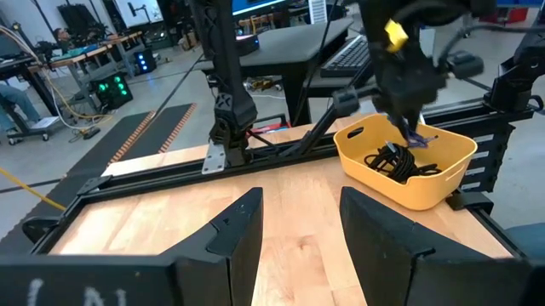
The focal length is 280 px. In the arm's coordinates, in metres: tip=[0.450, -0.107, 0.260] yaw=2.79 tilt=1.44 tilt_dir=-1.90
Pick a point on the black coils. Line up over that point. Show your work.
Black coils: at (396, 161)
Where the gripper would land: below the image
Gap right in the image ≈ 0.169 m
Gap up in the image ≈ 0.336 m
Image right, in the arm's axes = (cos(yaw), sin(yaw)) = (cos(2.79), sin(2.79)) = (-0.939, 0.344)
Image up, in the arm's axes = (-sin(yaw), cos(yaw)) = (-0.344, -0.939)
Move = gap right * image right + gap up * image up = 0.169 * (-0.939, 0.344) + 0.336 * (-0.344, -0.939) = (-0.274, -0.257) m
Target = tip + move = (0.450, -0.107) + (-0.274, -0.257) = (0.176, -0.364) m
Distance to move = sqrt((-0.274)^2 + (-0.257)^2) = 0.376 m
Lined up already (within 0.02 m)? 0.376 >= 0.02, so no
